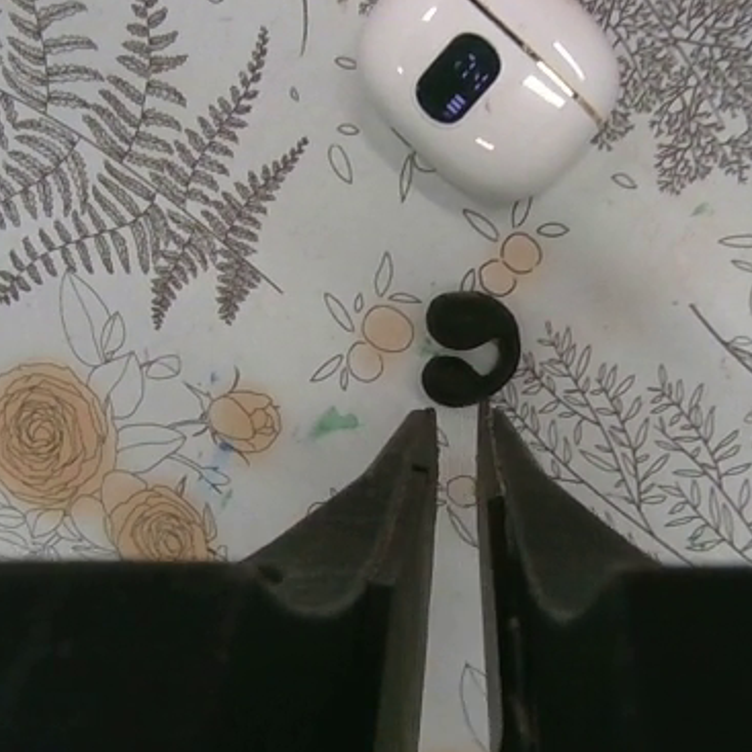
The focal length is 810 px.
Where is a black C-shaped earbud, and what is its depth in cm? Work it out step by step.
Location: (466, 320)
Edge pixels: (471, 291), (471, 404)
Size in pixels = 404 − 291 = 113 px
True size ≈ 2.6 cm
Distance = focal length × true size / size in pixels = 810 × 2.6 / 113 = 18.6 cm
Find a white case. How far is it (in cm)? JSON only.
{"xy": [552, 95], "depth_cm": 16.2}
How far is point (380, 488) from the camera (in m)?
0.105
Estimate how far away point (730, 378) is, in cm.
18.2
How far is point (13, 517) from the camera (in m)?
0.215
